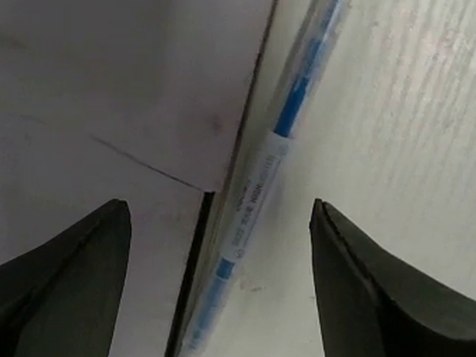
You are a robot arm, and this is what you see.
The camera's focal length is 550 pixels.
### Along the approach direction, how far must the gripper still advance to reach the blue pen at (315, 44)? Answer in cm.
Around 4.6 centimetres forward.

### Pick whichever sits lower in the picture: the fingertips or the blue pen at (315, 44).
The fingertips are lower in the picture.

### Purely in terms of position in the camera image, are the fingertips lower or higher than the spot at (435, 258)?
In the camera image, the fingertips appear higher than the spot at (435, 258).

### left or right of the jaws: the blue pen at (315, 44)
Going by the photo, right.

